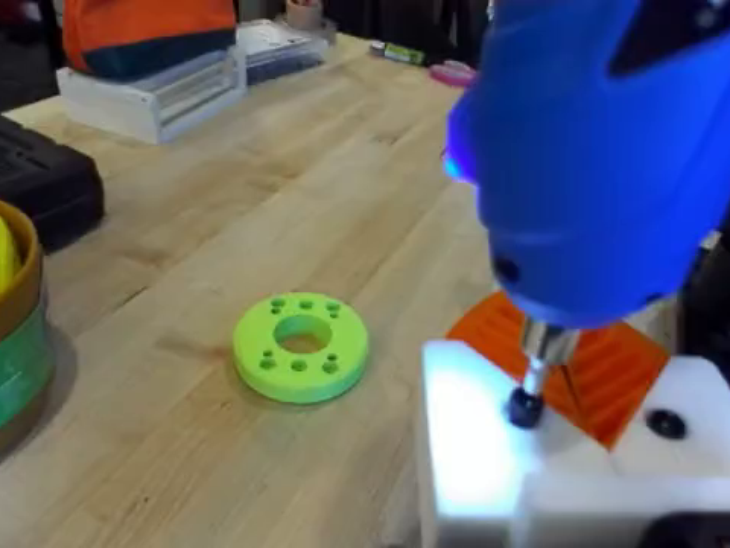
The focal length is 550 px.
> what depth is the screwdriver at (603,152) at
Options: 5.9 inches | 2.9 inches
2.9 inches
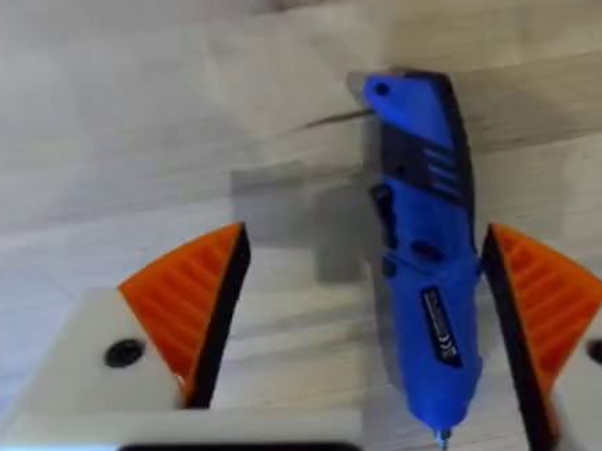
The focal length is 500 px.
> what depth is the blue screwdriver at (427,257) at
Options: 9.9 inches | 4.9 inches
9.9 inches
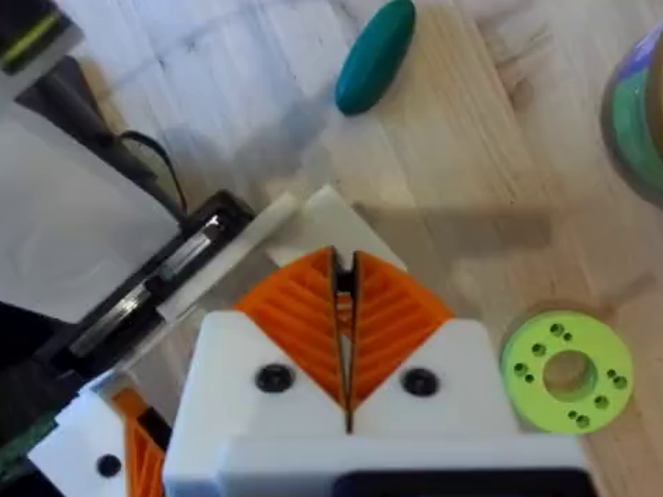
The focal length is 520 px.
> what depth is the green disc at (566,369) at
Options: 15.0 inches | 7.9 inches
15.0 inches
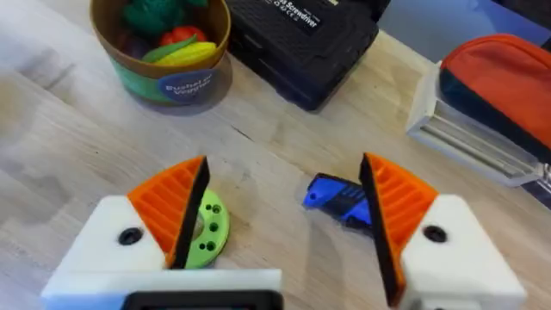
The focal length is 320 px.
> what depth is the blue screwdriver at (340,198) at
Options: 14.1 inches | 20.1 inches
14.1 inches
